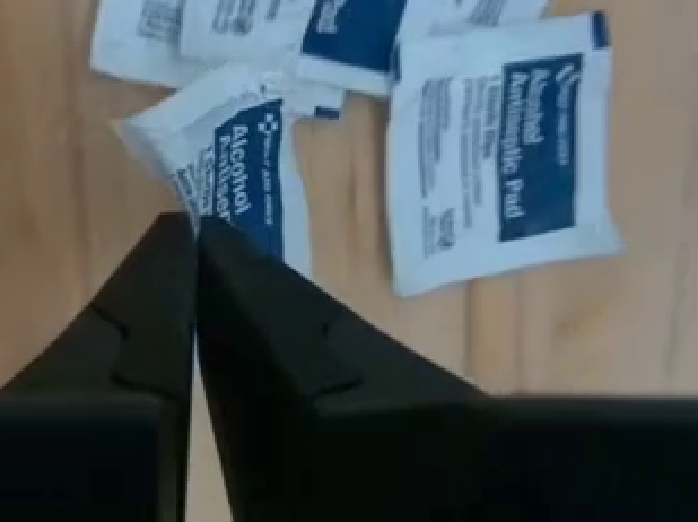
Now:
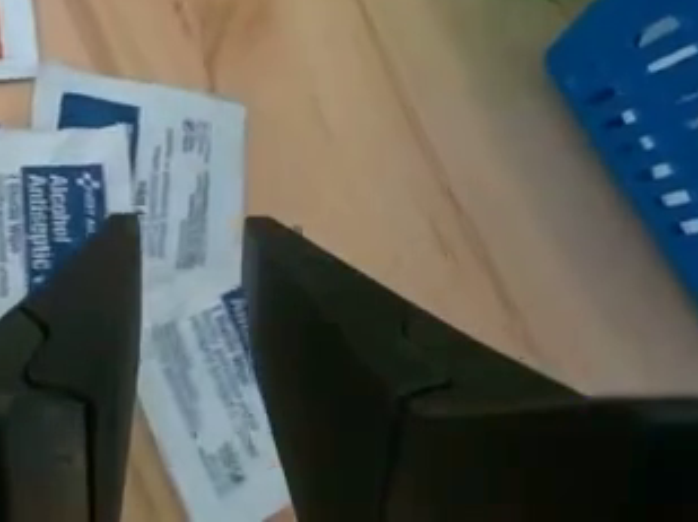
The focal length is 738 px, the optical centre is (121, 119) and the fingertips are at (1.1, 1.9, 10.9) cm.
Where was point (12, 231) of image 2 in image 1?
out of view
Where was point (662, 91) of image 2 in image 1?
out of view
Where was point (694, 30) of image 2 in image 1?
out of view
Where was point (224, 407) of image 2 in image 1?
[460, 176]
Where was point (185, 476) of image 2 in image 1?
[400, 226]
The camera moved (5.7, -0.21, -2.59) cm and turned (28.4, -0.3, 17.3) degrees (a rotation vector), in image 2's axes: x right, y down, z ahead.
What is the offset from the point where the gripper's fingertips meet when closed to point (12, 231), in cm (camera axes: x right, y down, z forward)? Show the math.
In image 1: out of view, so can't triangulate
Depth ≈ 15.7 cm
Right of the camera = (x − centre x) × depth / focal length = (12 − 121) × 15.7 / 738 = -2.3 cm
Down from the camera = (y − centre y) × depth / focal length = (231 − 119) × 15.7 / 738 = 2.4 cm
Offset = (right, down, depth) − fingertips = (-2.3, 2.4, 15.7) − (1.1, 1.9, 10.9) = (-3.4, 0.5, 4.8) cm
Between the fingers? no
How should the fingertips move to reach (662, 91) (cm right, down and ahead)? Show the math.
In image 1: out of view, so can't triangulate
Depth ≈ 16.3 cm
Right of the camera ≈ 12.1 cm
Down from the camera ≈ -0.6 cm
Offset = (right, down, depth) − fingertips = (12.1, -0.6, 16.3) − (1.1, 1.9, 10.9) = (11.0, -2.5, 5.4) cm
Between the fingers? no
